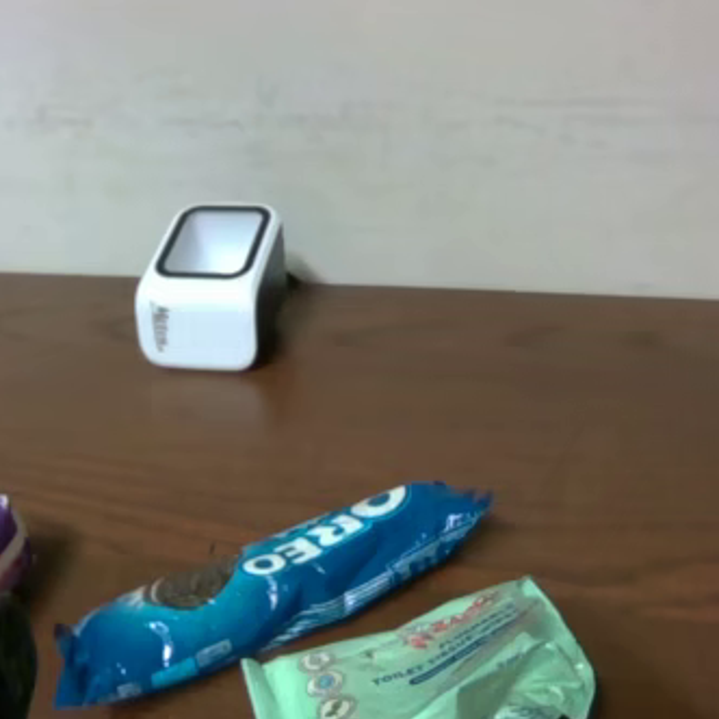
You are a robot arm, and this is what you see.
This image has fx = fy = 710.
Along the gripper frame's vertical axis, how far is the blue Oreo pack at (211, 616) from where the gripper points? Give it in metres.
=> 0.123 m down
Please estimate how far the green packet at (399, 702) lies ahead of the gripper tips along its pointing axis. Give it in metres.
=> about 0.098 m
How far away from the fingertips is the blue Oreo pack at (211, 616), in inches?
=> about 7.7 in
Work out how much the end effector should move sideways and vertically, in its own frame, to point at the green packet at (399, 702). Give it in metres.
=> 0.009 m right and 0.123 m down
